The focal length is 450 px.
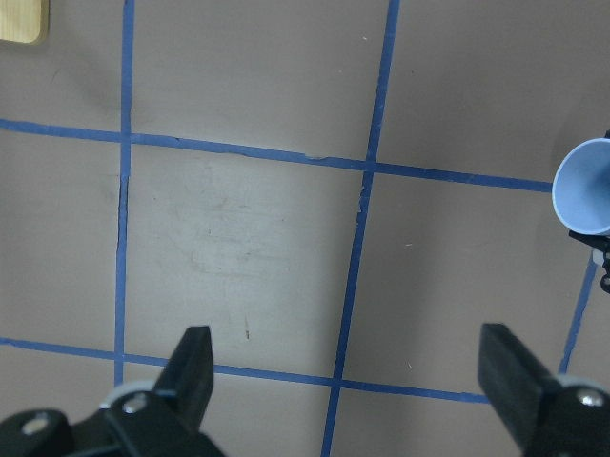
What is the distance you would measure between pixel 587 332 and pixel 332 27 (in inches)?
15.87

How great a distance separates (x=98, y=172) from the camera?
43.6 centimetres

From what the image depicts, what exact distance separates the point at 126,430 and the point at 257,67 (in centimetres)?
37.4

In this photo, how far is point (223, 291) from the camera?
0.46 metres

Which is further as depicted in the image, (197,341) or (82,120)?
(82,120)

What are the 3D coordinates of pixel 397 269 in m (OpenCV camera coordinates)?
(0.086, 0.044, 0.453)

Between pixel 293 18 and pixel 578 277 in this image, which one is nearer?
pixel 293 18

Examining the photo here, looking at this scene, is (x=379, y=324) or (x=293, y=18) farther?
(x=379, y=324)

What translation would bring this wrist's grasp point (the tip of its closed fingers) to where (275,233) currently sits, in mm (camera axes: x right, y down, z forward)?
(-48, -32, 288)

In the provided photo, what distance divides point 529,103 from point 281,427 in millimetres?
421

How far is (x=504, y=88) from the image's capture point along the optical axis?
413 mm

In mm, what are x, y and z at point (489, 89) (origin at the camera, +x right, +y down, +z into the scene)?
(164, -128, 413)

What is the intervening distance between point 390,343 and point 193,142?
11.28 inches

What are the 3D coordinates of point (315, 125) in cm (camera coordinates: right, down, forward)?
(0.3, -9.7, 42.3)

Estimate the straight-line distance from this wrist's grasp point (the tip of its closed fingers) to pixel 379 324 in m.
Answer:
0.32

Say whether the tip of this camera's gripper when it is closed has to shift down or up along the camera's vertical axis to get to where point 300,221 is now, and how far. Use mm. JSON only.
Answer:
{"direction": "up", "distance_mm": 44}

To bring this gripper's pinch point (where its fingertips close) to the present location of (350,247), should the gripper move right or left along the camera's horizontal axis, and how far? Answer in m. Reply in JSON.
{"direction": "right", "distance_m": 0.026}

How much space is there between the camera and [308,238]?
1.469ft

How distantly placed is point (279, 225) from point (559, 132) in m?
0.28

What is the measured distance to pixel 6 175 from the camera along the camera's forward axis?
439 mm

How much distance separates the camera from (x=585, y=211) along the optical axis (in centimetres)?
36.7

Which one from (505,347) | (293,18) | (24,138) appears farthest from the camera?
(24,138)

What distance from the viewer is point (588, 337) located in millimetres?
467

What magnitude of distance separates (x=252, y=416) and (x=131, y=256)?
0.22 metres

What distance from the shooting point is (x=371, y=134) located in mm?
424

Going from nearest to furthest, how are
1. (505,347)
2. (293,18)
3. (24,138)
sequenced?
(505,347) → (293,18) → (24,138)

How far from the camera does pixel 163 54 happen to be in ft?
1.35
